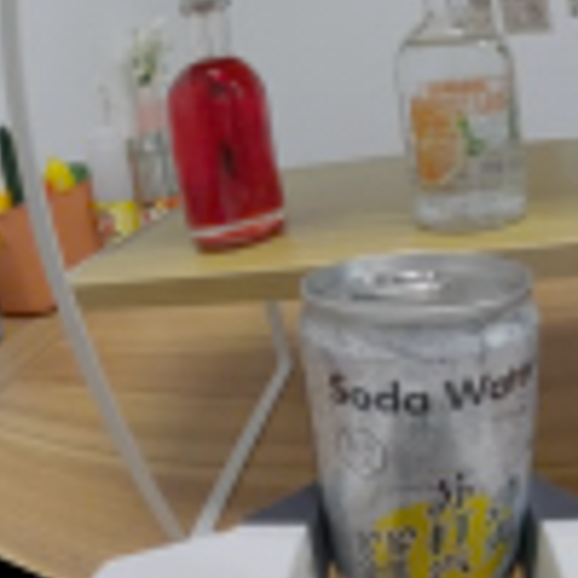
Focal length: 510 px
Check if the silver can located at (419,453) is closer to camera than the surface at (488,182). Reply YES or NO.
YES
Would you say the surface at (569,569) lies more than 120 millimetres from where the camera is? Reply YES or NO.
NO
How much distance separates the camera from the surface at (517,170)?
144 millimetres
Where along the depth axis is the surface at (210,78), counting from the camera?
162 millimetres
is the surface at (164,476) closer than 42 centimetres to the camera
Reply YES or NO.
YES
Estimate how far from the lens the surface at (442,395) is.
82 millimetres
